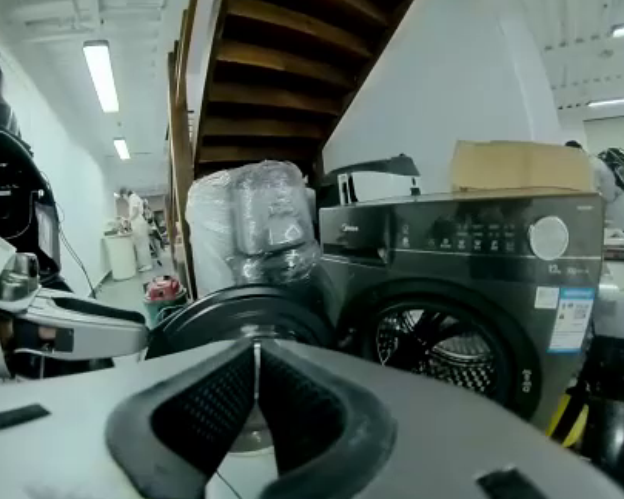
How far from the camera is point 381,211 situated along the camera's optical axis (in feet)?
1.584

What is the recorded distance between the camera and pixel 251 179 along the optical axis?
951mm

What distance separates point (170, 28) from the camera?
44.42 inches

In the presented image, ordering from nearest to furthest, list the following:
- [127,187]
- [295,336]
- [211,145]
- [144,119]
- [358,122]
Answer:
[295,336] < [211,145] < [358,122] < [144,119] < [127,187]

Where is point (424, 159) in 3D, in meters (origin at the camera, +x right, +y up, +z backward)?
(0.772, 0.579, -1.470)

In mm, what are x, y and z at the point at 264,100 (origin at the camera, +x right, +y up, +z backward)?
(-297, 1024, -1389)

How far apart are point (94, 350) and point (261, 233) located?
2.927 feet

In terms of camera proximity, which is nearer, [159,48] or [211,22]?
[211,22]

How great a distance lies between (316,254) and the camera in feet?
4.006

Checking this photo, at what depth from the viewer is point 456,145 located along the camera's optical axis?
0.918 m

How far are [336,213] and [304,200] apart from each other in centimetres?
62.3

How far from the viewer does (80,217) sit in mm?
2024

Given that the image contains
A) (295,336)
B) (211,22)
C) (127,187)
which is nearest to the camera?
(295,336)

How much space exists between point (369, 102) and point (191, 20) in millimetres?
1407

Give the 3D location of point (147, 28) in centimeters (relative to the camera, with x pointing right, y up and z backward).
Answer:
(-121.9, 175.1, -105.5)

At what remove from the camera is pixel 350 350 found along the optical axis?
617mm

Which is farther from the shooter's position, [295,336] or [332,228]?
[332,228]

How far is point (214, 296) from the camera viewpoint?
1.454 feet

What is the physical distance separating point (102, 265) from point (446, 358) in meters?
4.058

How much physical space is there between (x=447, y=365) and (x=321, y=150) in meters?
1.969

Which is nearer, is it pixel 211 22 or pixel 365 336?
pixel 365 336

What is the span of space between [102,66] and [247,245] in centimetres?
189.5

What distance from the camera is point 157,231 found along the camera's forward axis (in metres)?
3.428
